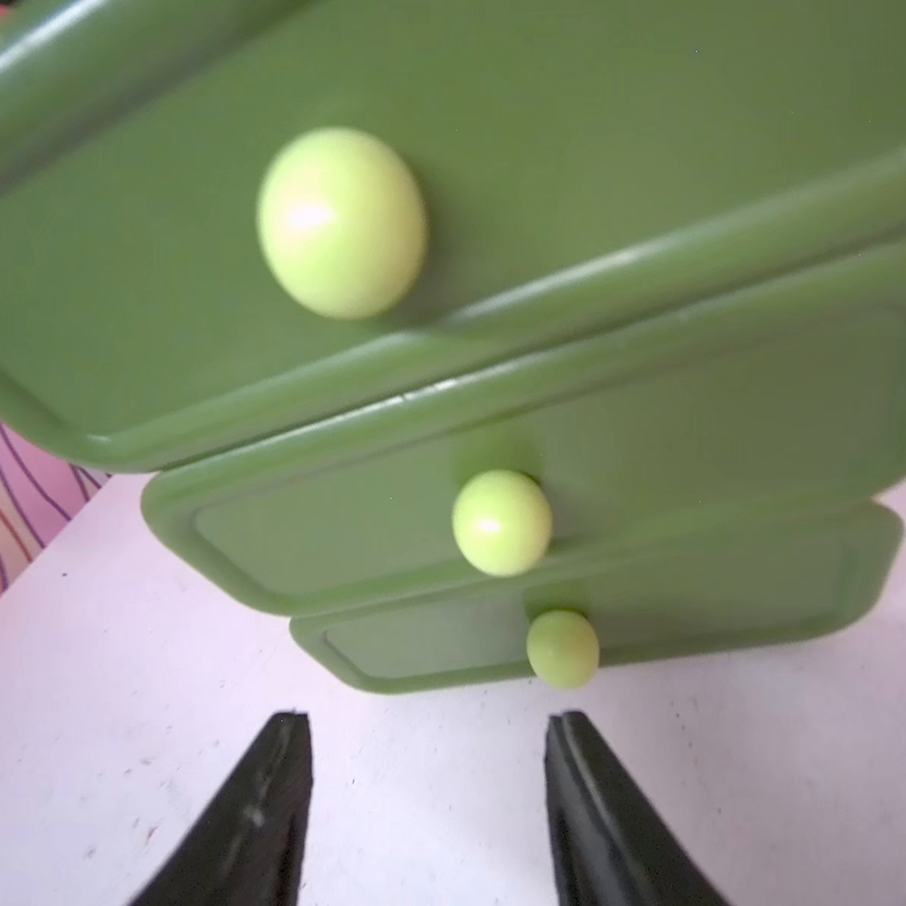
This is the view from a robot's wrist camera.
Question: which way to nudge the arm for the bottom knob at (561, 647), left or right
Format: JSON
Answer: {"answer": "right"}

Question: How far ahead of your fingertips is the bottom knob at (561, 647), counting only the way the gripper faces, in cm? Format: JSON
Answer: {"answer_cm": 5.8}

